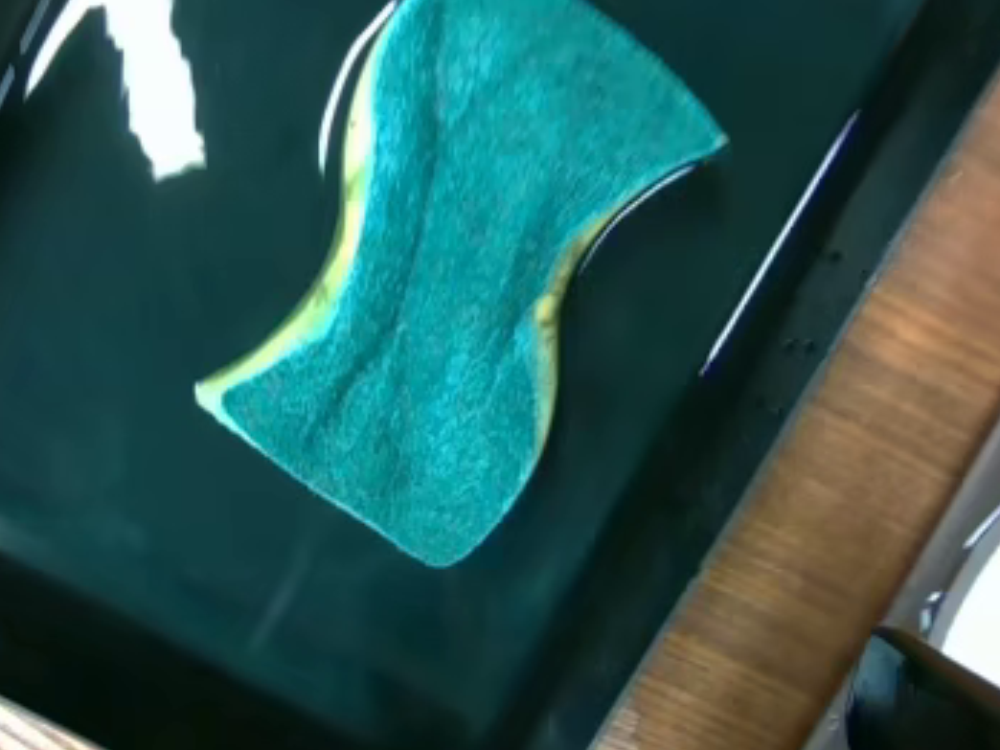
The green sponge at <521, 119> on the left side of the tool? nope
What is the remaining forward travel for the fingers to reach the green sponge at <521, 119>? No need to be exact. 4 in
